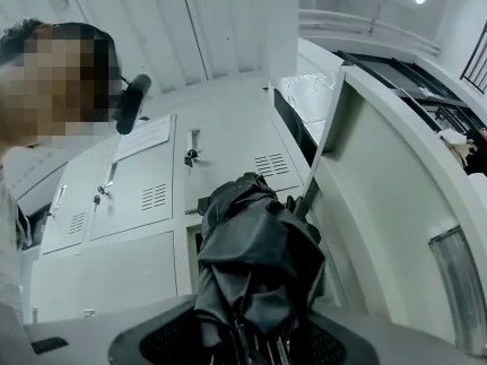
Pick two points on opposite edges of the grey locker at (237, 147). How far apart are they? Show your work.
Real size ≈ 28.3 cm
Edges: (175, 162), (280, 137)
Apparent size = √((280 − 175)² + (162 − 137)²) = 108 px
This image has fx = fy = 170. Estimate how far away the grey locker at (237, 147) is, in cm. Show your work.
Distance from the camera = focal length × real size ÷ apparent size = 170 × 28.3 ÷ 108 = 44.5 cm
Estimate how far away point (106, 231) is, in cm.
36.0
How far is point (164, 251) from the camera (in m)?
0.321
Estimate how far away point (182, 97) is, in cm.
128.5
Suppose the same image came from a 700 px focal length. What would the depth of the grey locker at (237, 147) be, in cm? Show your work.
Distance from the camera = focal length × real size ÷ apparent size = 700 × 28.3 ÷ 108 = 183.4 cm
